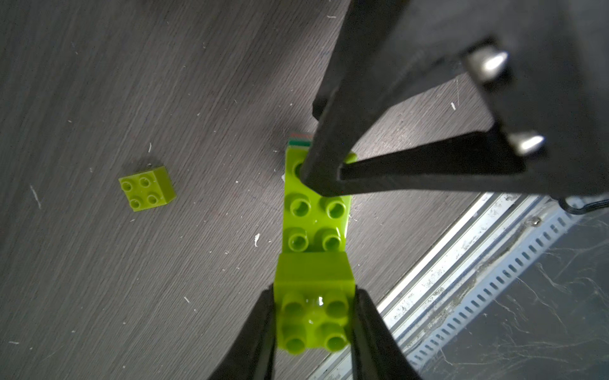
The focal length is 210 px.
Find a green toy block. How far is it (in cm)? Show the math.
Position in the image: (147, 187)
Edge pixels: (142, 172), (152, 207)
Span in the image = sqrt((152 - 142)**2 + (207 - 172)**2) = 36 px
Actual span ~ 3.1 cm
Distance from the camera = focal length * actual span / span in the image = 210 * 3.1 / 36 = 18.1 cm
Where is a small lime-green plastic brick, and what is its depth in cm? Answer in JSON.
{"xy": [314, 288], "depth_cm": 8.0}
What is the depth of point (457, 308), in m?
0.291
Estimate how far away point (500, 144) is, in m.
0.056
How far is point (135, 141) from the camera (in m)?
0.200
